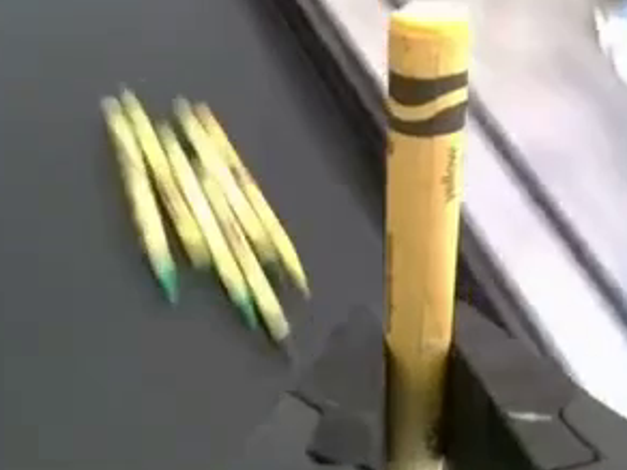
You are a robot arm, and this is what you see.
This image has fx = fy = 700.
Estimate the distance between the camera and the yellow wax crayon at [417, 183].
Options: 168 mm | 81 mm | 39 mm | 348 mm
81 mm
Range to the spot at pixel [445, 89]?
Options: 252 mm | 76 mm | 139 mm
76 mm
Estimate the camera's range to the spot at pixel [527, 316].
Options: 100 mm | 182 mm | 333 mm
333 mm
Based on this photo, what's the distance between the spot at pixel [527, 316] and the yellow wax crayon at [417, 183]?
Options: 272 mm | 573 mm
272 mm
